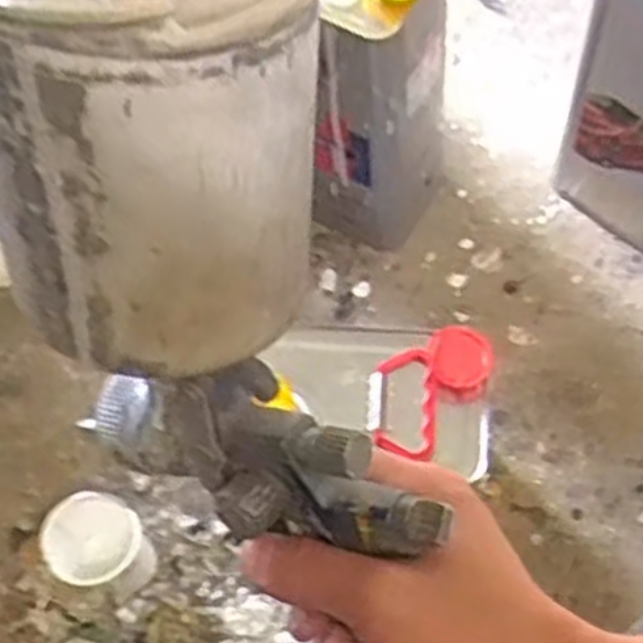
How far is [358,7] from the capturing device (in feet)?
2.264

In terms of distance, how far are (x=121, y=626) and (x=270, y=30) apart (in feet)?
2.056

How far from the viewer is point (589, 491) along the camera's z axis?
78.1 cm

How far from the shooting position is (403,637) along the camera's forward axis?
312 mm

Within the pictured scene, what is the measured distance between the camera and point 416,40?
0.706 metres

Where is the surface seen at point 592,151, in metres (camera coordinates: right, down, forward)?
(0.225, -0.138, 0.827)

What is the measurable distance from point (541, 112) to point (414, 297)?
23.0cm

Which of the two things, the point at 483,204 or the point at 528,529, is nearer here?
the point at 528,529

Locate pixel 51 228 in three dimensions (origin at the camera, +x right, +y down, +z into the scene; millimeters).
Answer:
(-66, -21, 261)

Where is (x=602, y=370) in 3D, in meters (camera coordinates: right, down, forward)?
(0.241, 0.042, 0.827)

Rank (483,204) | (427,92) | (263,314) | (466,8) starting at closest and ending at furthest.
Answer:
(263,314)
(427,92)
(483,204)
(466,8)

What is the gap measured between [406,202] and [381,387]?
0.273 meters

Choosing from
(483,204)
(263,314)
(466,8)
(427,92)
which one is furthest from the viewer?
(466,8)

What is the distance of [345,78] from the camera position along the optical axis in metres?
0.735

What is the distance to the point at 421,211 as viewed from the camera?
0.902 meters

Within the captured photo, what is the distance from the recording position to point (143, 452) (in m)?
0.358

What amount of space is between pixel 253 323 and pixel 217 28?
0.294 ft

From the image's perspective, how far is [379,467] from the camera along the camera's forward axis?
0.334 meters

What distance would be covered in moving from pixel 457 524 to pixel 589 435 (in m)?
0.510

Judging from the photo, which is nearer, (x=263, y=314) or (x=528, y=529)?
(x=263, y=314)

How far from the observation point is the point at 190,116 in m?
0.238

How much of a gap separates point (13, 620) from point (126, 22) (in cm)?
65.9

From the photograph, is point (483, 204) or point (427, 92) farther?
point (483, 204)
